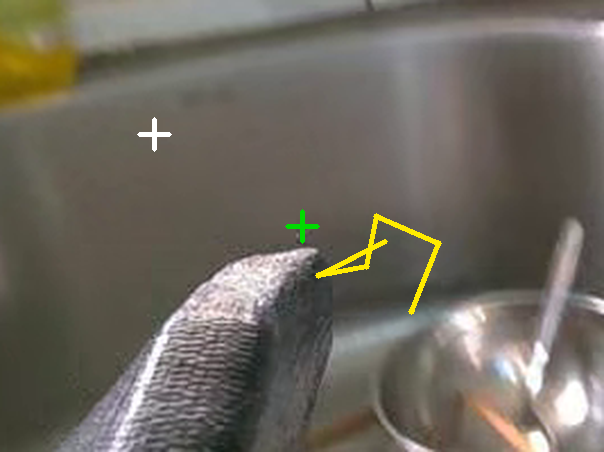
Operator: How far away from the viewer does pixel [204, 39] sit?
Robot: About 56.1cm
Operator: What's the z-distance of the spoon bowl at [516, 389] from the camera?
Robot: About 48.6cm
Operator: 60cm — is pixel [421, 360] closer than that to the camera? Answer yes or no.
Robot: Yes
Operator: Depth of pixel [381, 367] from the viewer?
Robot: About 48.4cm
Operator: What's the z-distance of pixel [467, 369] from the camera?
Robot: About 49.3cm
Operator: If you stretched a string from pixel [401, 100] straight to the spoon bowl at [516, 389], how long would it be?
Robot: About 18.3cm
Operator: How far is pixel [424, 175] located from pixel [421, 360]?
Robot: About 12.4cm
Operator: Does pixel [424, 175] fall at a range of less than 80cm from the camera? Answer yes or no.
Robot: Yes
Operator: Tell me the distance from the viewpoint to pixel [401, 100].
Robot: About 54.8cm
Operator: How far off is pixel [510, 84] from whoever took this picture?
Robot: About 53.3cm
